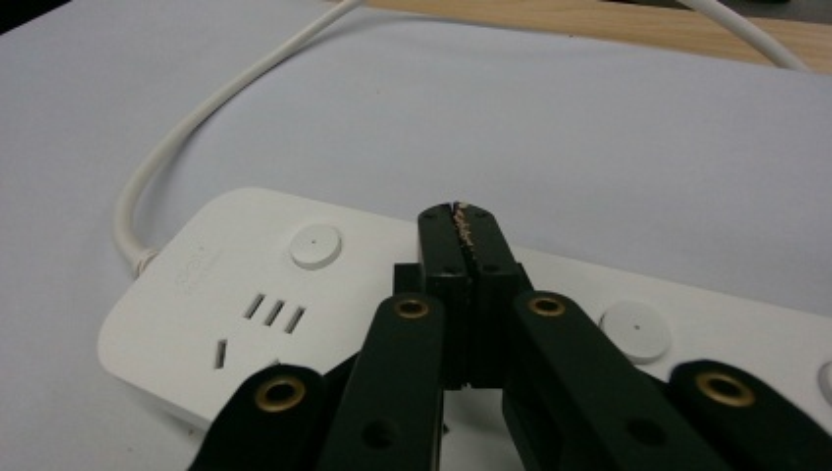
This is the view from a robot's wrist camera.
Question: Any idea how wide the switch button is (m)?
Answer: 0.015

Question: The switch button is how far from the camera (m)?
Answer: 0.117

